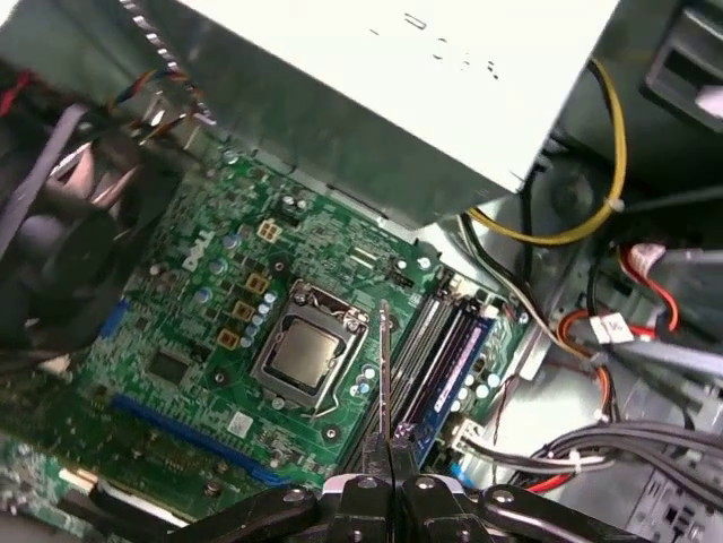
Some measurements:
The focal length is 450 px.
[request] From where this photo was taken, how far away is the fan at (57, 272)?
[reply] 15.4 cm
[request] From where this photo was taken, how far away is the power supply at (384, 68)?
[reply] 13.1 cm
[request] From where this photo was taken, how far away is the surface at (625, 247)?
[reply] 24.5 cm
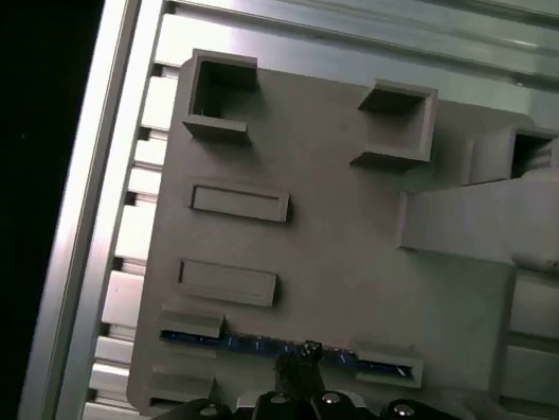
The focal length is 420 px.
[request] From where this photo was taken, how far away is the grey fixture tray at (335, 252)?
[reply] 24.7 cm
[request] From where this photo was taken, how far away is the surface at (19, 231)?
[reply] 102.8 cm
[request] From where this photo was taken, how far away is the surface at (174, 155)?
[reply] 24.4 cm
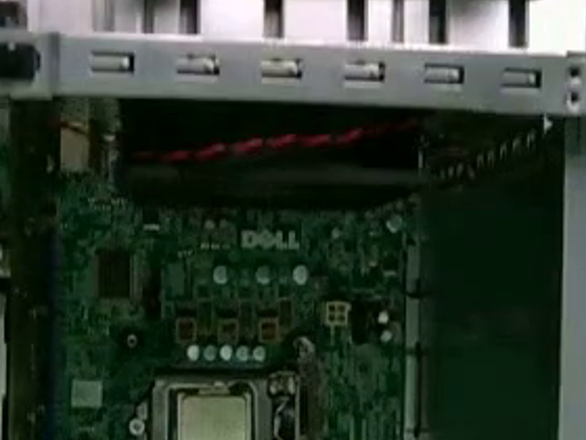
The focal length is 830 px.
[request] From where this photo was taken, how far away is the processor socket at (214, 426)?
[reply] 36.4 cm
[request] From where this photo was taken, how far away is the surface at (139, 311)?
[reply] 36.9 cm
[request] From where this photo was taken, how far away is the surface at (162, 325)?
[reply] 37.0 cm
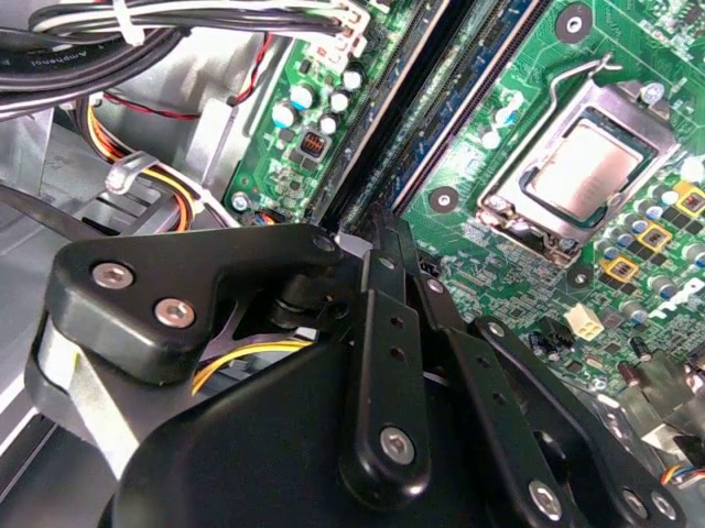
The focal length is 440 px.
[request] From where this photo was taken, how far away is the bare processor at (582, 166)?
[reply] 16.5 cm
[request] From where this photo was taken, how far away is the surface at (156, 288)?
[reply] 7.7 cm
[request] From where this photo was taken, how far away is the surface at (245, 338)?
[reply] 10.6 cm
